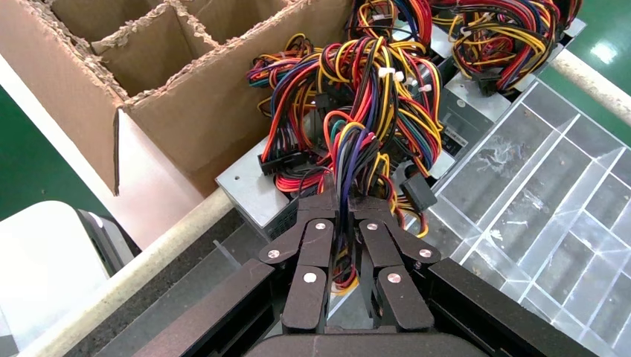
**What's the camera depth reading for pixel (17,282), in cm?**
~82.0 centimetres

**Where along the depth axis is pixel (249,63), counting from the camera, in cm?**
~32.1 centimetres

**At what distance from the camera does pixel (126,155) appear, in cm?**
~52.4 centimetres

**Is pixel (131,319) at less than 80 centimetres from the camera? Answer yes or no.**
yes

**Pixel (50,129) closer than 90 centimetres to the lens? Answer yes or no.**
yes

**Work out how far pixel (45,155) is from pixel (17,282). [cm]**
~79.5 centimetres

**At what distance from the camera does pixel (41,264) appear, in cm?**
~84.2 centimetres

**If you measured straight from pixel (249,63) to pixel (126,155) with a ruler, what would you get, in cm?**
~32.4 centimetres

